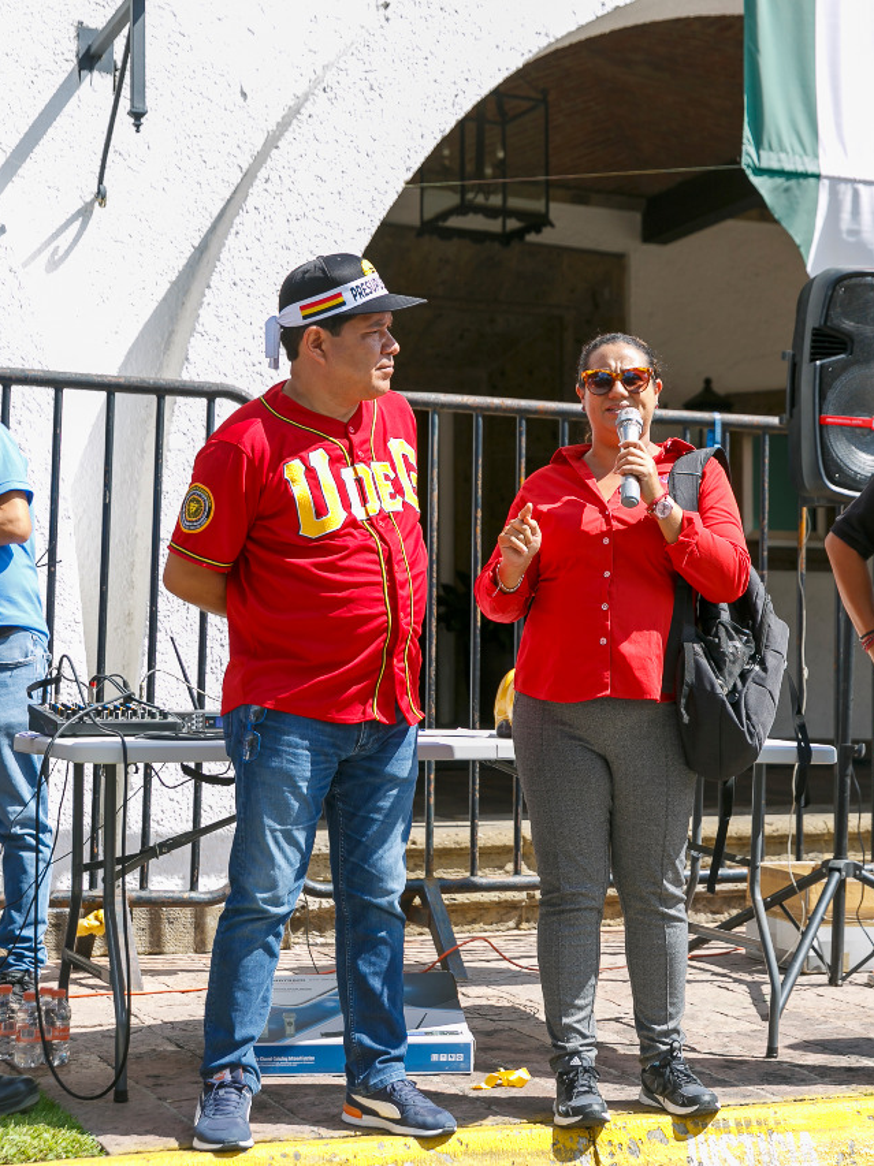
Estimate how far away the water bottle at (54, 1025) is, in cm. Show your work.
Edge pixels: (53, 987), (59, 1065)
Physical span: about 20.7 cm
Span in the image = sqrt((59 - 53)^2 + (1065 - 987)^2) = 78 px
Focal length: about 1590 px
Distance = focal length * physical span / span in the image = 1590 * 20.7 / 78 = 422.0 cm
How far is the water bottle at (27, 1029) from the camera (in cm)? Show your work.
Edge pixels: (25, 990), (29, 1068)
Physical span: about 20.5 cm
Span in the image = sqrt((29 - 25)^2 + (1068 - 990)^2) = 78 px
Distance = focal length * physical span / span in the image = 1590 * 20.5 / 78 = 417.9 cm
